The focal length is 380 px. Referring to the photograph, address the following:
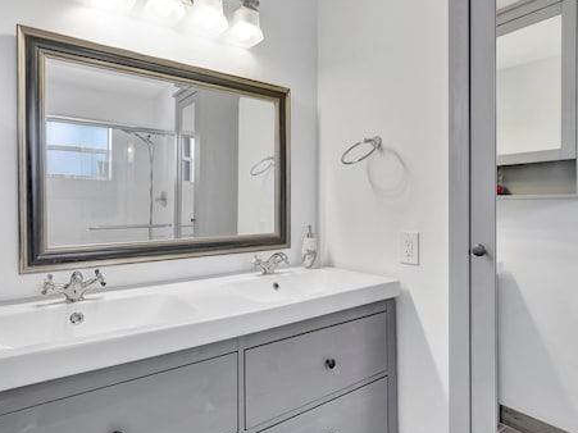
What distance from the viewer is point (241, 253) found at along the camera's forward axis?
1.76 m

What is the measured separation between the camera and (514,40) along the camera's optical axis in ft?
3.67

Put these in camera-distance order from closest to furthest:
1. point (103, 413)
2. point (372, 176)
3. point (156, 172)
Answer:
point (103, 413), point (156, 172), point (372, 176)

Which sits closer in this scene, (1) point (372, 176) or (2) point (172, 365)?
(2) point (172, 365)

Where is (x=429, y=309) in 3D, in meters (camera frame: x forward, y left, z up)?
(1.55, -0.55, -0.36)

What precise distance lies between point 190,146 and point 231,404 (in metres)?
1.00

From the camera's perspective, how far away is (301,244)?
1966 mm

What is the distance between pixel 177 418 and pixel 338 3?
1.92 m

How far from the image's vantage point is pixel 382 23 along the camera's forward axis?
5.57 ft

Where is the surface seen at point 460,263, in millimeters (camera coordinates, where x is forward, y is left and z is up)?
(1266, -543, -148)

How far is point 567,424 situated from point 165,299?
1200 mm

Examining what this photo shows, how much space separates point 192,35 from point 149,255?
948 mm

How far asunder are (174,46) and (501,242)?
4.57 feet

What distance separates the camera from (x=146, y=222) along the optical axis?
1.46 metres

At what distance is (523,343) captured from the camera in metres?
1.13

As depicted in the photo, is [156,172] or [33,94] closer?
[33,94]

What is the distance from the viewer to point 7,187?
3.84 feet

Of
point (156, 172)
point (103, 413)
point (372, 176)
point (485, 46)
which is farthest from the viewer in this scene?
point (372, 176)

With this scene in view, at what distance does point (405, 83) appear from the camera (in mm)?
1613

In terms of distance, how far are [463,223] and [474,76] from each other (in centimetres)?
46

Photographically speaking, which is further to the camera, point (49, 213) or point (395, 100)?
point (395, 100)

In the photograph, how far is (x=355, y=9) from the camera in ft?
5.97

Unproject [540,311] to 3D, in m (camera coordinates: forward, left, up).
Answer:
(1.09, -0.67, -0.26)
